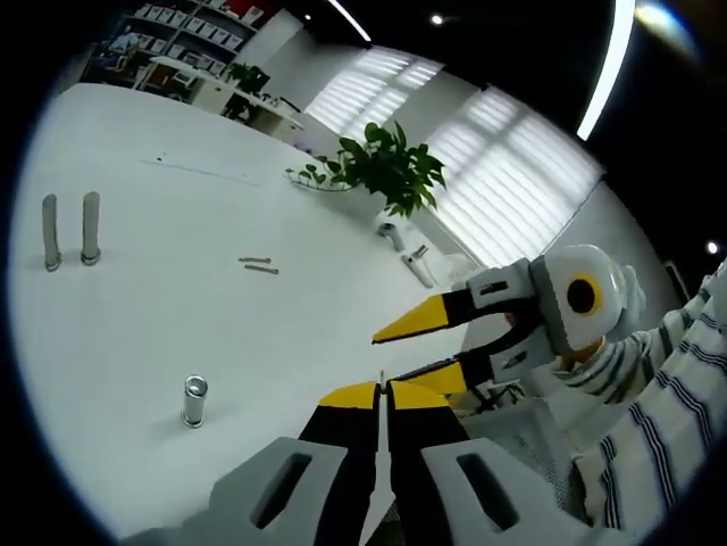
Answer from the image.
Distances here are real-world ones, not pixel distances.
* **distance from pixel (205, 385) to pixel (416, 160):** 0.850 m
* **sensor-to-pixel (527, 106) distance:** 1.829 m
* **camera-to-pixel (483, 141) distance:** 2.126 m
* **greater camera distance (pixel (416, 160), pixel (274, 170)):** pixel (416, 160)
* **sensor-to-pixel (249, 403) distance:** 0.159 m
